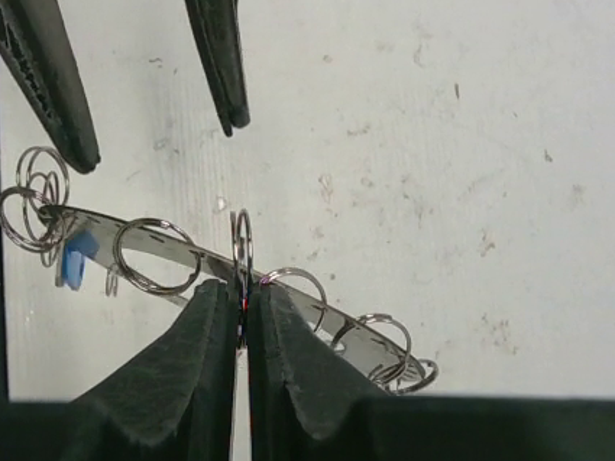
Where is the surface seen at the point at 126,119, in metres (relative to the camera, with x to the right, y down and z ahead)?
(-0.127, -0.078, 0.429)

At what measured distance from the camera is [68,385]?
0.393 metres

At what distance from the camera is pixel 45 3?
0.376ft

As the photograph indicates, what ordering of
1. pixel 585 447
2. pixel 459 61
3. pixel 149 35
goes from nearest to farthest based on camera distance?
pixel 585 447
pixel 149 35
pixel 459 61

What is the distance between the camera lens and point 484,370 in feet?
1.584

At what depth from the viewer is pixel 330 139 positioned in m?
0.474

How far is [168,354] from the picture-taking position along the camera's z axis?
0.095m

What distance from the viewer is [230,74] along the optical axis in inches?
4.68

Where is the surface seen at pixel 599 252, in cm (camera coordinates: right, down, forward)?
(23.6, 1.7, 53.0)

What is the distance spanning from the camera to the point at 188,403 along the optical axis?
77 millimetres

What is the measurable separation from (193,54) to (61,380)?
0.244 metres

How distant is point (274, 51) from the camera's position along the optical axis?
47.0 centimetres

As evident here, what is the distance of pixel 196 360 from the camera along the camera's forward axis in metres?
0.094

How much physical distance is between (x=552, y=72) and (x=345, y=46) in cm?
18.5

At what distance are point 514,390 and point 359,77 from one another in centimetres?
26.5

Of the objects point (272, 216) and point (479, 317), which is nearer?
point (272, 216)

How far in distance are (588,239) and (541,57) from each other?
0.157 m

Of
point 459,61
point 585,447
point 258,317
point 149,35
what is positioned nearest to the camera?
point 585,447

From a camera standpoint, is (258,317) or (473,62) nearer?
(258,317)

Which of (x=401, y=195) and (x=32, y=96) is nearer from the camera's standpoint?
(x=32, y=96)

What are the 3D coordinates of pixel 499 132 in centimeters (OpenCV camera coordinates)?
(15.4, -8.0, 51.9)

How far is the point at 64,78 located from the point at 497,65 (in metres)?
0.473

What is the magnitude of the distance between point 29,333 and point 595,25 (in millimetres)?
526
